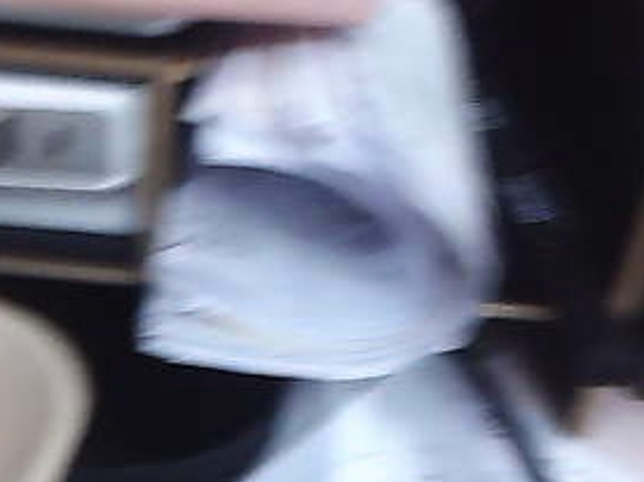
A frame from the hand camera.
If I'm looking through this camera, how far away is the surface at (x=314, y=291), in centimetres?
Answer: 27.6 cm
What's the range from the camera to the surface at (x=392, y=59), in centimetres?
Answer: 28.8 cm
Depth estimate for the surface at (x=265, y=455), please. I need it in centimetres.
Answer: 30.5 cm
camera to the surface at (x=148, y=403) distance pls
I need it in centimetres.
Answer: 30.4 cm
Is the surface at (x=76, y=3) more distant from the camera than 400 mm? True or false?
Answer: false
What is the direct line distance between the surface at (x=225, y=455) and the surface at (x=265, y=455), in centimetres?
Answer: 2.6 cm
